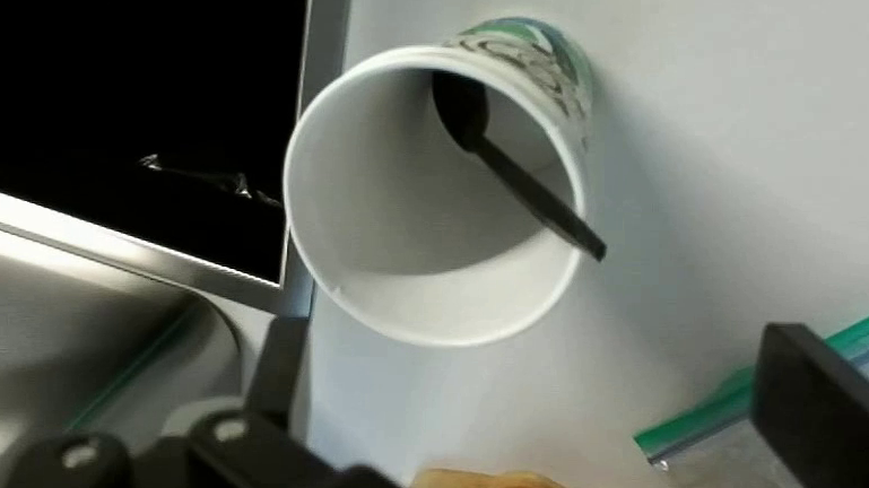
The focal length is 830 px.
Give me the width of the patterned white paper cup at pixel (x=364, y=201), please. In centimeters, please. About 8.8 centimeters across.
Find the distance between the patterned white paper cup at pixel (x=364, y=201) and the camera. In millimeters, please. 277 millimeters from the camera.
